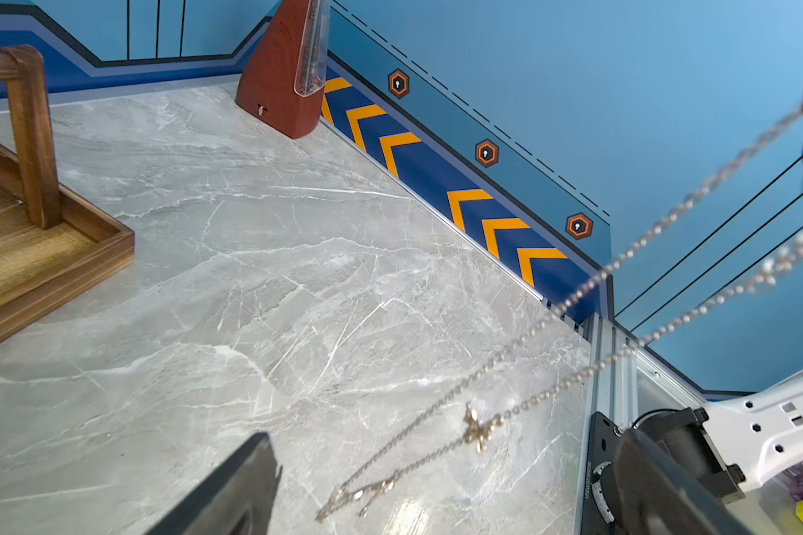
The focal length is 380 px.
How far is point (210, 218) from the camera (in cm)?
42.3
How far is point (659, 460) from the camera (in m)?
0.082
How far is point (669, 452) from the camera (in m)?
0.354
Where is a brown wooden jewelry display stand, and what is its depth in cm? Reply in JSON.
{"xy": [17, 245], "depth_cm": 31.0}
